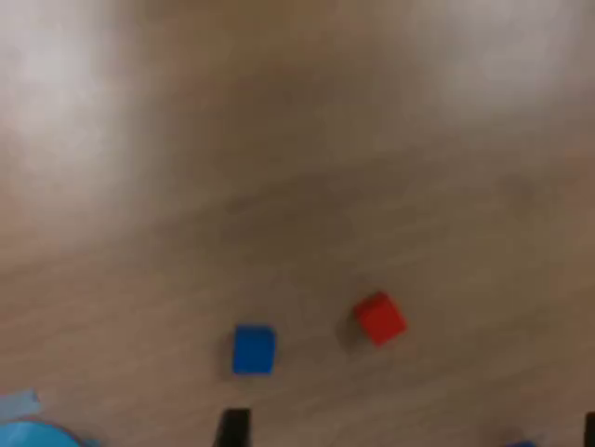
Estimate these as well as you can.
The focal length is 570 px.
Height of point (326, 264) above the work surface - 0.0 centimetres.
